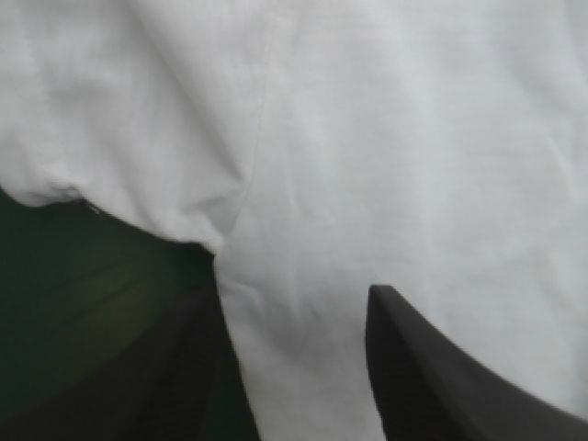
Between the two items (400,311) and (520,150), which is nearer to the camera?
(400,311)

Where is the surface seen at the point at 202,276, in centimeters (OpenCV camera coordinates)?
(-2.9, 2.6, 15.0)

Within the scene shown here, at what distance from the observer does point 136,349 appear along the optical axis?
85 millimetres

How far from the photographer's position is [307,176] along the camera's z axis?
0.147m

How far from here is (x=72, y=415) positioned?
6.4 cm

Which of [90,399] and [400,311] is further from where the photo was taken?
[400,311]

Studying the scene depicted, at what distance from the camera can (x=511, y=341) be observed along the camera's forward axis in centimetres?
15.0

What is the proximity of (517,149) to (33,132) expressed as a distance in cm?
15.3

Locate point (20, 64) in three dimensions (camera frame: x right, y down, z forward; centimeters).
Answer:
(-8.4, -4.2, 14.4)

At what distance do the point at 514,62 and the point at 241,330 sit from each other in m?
0.123

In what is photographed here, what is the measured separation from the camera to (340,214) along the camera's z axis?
148mm

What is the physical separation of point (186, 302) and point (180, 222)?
0.160 feet

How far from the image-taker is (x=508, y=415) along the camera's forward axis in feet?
0.211

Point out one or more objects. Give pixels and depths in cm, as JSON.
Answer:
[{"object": "T-shirt", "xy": [386, 138], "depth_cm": 14.6}]

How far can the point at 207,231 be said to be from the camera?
149mm

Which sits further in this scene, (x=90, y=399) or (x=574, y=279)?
(x=574, y=279)

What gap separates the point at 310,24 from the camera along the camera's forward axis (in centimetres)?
14.3

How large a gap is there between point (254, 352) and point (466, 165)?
9.2cm
